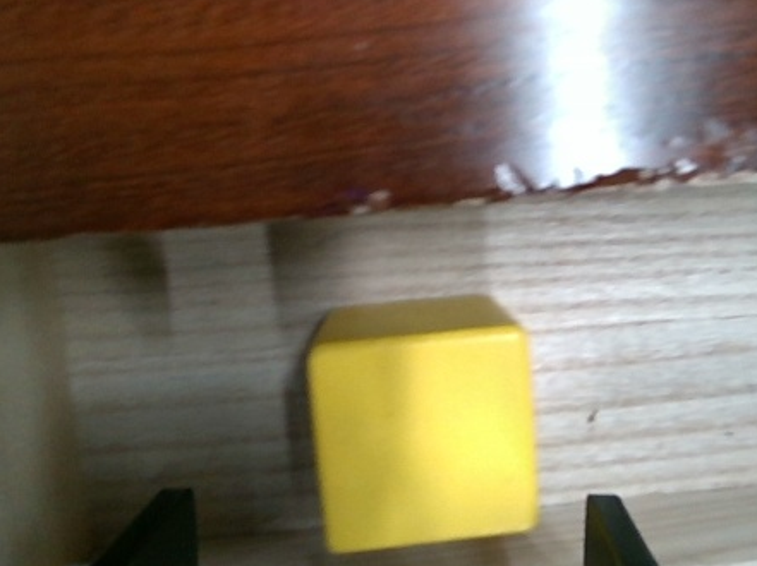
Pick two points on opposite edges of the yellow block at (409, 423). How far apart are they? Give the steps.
Actual size ~ 5.1 cm
Edges: (311, 434), (535, 410)
Size in pixels = sqrt((535 - 311)**2 + (434 - 410)**2) = 225 px
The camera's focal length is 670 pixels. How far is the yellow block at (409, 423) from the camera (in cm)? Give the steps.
Depth = focal length * actual size / size in pixels = 670 * 5.1 / 225 = 15.2 cm
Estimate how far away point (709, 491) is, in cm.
21.1
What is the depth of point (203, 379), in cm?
19.6
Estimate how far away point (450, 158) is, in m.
0.105
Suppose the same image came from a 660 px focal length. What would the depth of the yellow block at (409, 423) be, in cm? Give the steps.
Depth = focal length * actual size / size in pixels = 660 * 5.1 / 225 = 15.0 cm
